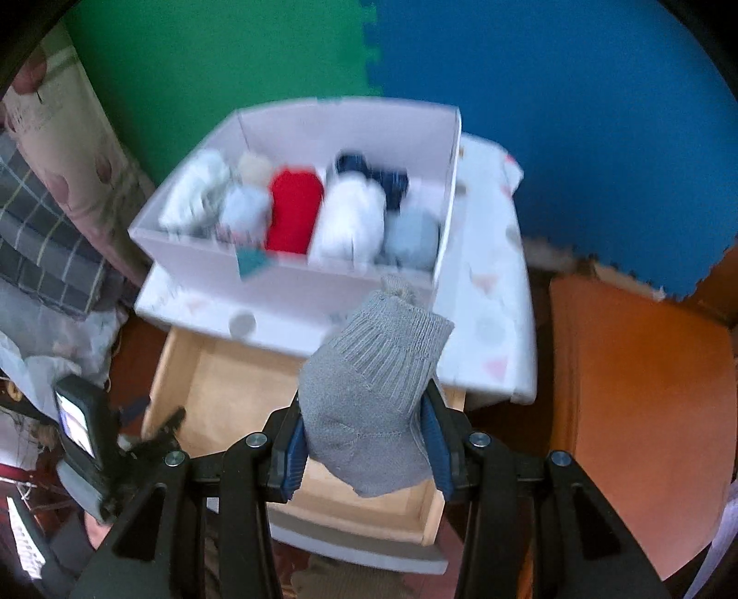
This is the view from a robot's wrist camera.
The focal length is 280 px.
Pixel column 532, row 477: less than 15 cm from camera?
Yes

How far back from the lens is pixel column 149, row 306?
About 28.4 cm

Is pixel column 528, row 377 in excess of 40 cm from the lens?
No

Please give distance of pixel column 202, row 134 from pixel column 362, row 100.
About 45.0 cm

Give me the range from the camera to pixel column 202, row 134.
About 46.4 cm

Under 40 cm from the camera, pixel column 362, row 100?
Yes

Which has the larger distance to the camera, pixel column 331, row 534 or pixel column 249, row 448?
Pixel column 331, row 534

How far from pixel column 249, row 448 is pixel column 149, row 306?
About 32.5 cm

